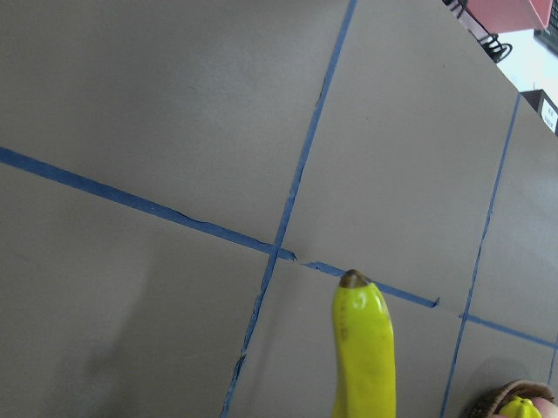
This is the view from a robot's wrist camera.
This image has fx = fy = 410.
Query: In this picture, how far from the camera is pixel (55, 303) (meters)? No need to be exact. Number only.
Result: 0.30
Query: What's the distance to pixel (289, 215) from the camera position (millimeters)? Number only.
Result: 425
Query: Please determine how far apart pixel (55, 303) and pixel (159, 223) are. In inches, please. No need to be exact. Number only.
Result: 4
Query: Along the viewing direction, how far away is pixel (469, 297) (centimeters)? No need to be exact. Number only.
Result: 65
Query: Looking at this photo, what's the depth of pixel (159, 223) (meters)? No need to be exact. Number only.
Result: 0.34
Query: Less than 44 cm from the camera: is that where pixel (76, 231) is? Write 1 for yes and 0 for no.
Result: 1
